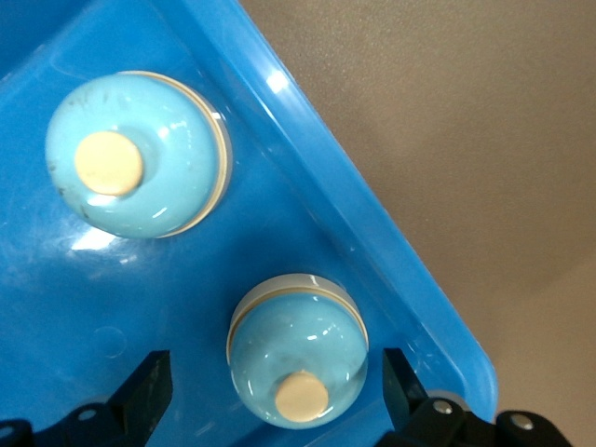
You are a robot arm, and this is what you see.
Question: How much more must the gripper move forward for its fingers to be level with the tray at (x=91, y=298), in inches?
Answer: 0.2

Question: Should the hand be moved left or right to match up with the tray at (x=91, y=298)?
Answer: left

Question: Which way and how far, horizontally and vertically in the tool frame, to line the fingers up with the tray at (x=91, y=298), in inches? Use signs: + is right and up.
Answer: [-3.4, 1.0]

